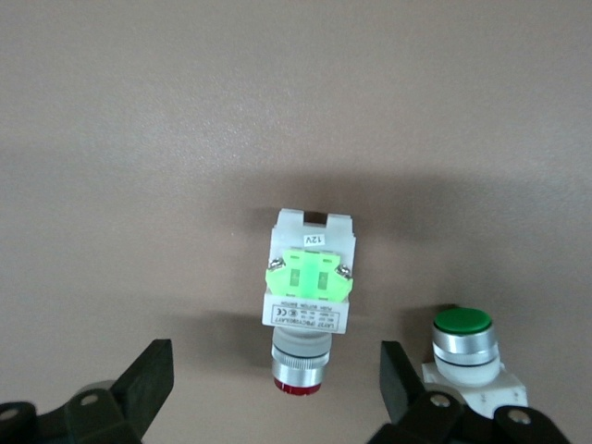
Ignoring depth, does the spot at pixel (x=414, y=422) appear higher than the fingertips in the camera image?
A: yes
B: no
B: no

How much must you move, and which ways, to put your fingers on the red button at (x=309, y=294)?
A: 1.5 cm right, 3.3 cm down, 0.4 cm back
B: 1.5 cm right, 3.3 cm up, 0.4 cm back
B: 1.5 cm right, 3.3 cm up, 0.4 cm back

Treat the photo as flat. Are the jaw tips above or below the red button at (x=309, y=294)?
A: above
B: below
B: below

